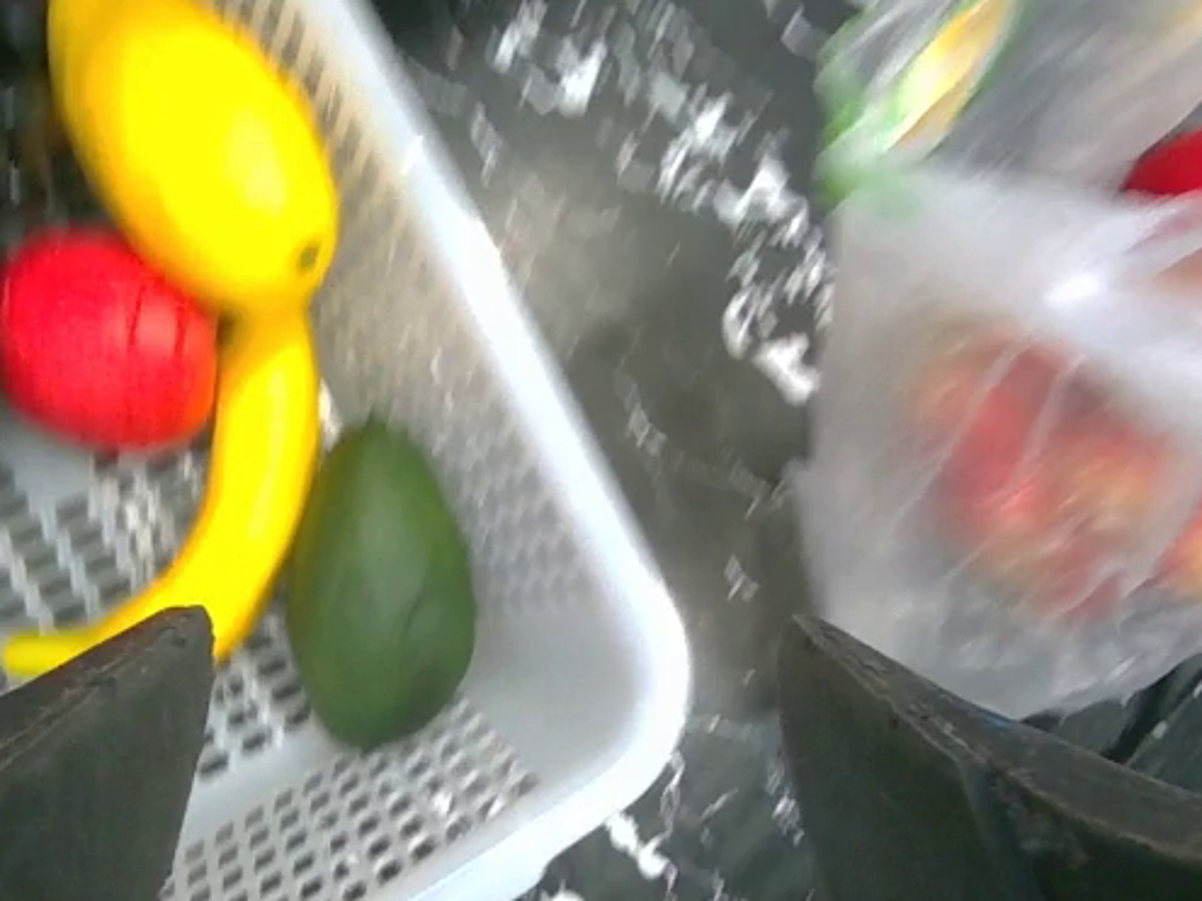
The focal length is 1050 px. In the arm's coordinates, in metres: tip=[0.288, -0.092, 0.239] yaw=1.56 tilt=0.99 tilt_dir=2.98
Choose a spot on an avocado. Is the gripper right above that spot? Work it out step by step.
Avocado: at (382, 576)
Spot straight below the gripper: (372, 625)
Error right in the image ≈ 0.003 m
Error up in the image ≈ 0.014 m
Image right, in the arm's axes = (cos(yaw), sin(yaw)) = (cos(1.56), sin(1.56)) = (0.011, 1.000)
Image up, in the arm's axes = (-sin(yaw), cos(yaw)) = (-1.000, 0.011)
Move = error right × image right + error up × image up = 0.003 × (0.011, 1.000) + 0.014 × (-1.000, 0.011) = (-0.014, 0.003) m
Target = tip + move = (0.288, -0.092) + (-0.014, 0.003) = (0.274, -0.089) m
Length of the move = √((-0.014)² + 0.003²) = 0.014 m
Lined up (within 0.02 m)? 0.014 < 0.02, so yes
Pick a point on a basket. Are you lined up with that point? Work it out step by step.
Basket: at (564, 525)
Spot straight below the gripper: (372, 625)
Error right in the image ≈ 0.045 m
Error up in the image ≈ 0.026 m
Image right, in the arm's axes = (cos(yaw), sin(yaw)) = (cos(1.56), sin(1.56)) = (0.011, 1.000)
Image up, in the arm's axes = (-sin(yaw), cos(yaw)) = (-1.000, 0.011)
Move = error right × image right + error up × image up = 0.045 × (0.011, 1.000) + 0.026 × (-1.000, 0.011) = (-0.026, 0.045) m
Target = tip + move = (0.288, -0.092) + (-0.026, 0.045) = (0.262, -0.047) m
Length of the move = √((-0.026)² + 0.045²) = 0.052 m
Lined up (within 0.02 m)? 0.052 ≥ 0.02, so no
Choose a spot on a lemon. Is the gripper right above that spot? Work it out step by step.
Lemon: at (200, 139)
Spot straight below the gripper: (372, 625)
Error right in the image ≈ -0.050 m
Error up in the image ≈ 0.123 m
Image right, in the arm's axes = (cos(yaw), sin(yaw)) = (cos(1.56), sin(1.56)) = (0.011, 1.000)
Image up, in the arm's axes = (-sin(yaw), cos(yaw)) = (-1.000, 0.011)
Move = error right × image right + error up × image up = -0.050 × (0.011, 1.000) + 0.123 × (-1.000, 0.011) = (-0.124, -0.049) m
Target = tip + move = (0.288, -0.092) + (-0.124, -0.049) = (0.164, -0.141) m
Length of the move = √((-0.124)² + (-0.049)²) = 0.133 m
Lined up (within 0.02 m)? 0.133 ≥ 0.02, so no
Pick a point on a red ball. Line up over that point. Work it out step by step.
Red ball: at (103, 333)
Spot straight below the gripper: (372, 625)
Error right in the image ≈ -0.076 m
Error up in the image ≈ 0.079 m
Image right, in the arm's axes = (cos(yaw), sin(yaw)) = (cos(1.56), sin(1.56)) = (0.011, 1.000)
Image up, in the arm's axes = (-sin(yaw), cos(yaw)) = (-1.000, 0.011)
Move = error right × image right + error up × image up = -0.076 × (0.011, 1.000) + 0.079 × (-1.000, 0.011) = (-0.080, -0.075) m
Target = tip + move = (0.288, -0.092) + (-0.080, -0.075) = (0.208, -0.167) m
Length of the move = √((-0.080)² + (-0.075)²) = 0.110 m
Lined up before moving (within 0.02 m)? 0.110 ≥ 0.02, so no
